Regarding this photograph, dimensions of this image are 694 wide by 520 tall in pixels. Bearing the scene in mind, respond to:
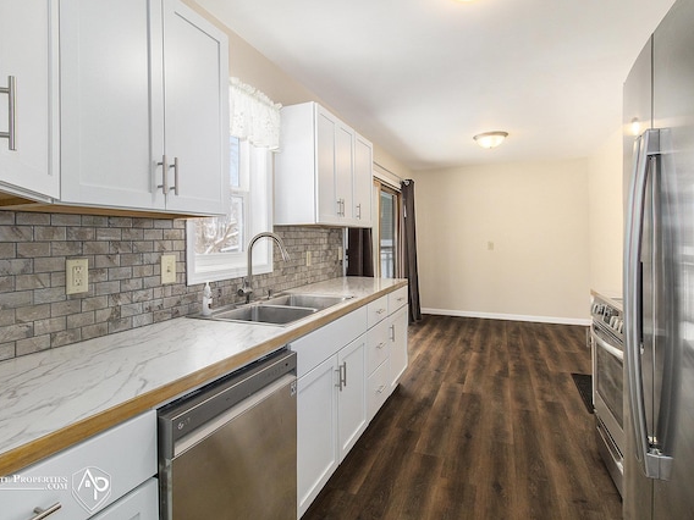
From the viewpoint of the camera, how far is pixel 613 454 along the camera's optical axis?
1.92m

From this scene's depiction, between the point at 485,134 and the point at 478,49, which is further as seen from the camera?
the point at 485,134

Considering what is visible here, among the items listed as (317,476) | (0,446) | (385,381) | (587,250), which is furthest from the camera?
(587,250)

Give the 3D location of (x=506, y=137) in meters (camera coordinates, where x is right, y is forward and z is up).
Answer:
(1.82, 4.39, 1.41)

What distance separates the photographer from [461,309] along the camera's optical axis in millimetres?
6281

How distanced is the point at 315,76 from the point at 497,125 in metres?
2.13

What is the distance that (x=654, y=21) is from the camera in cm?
210

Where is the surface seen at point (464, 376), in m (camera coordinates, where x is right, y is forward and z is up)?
(1.08, 3.50, -1.07)

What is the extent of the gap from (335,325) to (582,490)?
4.85 feet

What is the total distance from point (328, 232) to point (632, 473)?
2.60 m

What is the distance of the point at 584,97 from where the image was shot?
319 centimetres

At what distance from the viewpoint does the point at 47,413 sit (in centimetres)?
76

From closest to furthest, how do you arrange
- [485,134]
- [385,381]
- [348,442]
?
1. [348,442]
2. [385,381]
3. [485,134]

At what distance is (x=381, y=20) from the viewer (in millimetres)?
2086

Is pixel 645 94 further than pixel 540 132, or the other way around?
pixel 540 132

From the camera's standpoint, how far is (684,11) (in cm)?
82

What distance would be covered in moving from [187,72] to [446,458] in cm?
230

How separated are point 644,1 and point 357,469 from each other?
9.27 ft

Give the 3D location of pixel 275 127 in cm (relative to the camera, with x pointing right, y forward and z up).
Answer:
(-45, 242, 84)

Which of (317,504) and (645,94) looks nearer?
(645,94)

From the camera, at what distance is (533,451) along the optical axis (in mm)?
2267

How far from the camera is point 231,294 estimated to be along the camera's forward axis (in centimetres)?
212

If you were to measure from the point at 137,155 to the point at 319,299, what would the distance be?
4.51ft
